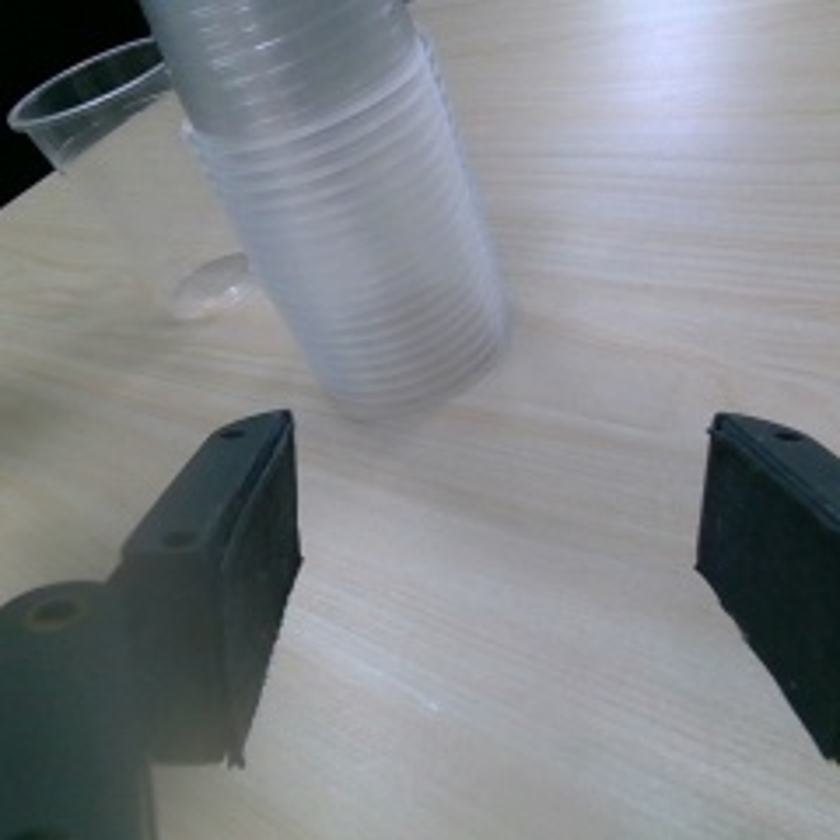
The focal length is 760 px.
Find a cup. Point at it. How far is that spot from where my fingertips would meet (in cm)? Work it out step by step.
Where the fingertips would meet: pixel (493, 463), depth: about 11.2 cm
Cup: pixel (103, 117), depth: about 26.2 cm
Ahead = object depth - fingertip depth = 26.2 - 11.2 = 15.0 cm
Right of the fingertips: about -12.3 cm
Down from the fingertips: about -11.1 cm
Straight-line distance = sqrt(ahead^2 + right^2 + down^2) = sqrt(15.0^2 + (-12.3)^2 + (-11.1)^2) = 22.3 cm
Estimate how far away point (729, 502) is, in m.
0.10
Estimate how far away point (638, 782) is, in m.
0.14
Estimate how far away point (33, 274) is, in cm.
41.1
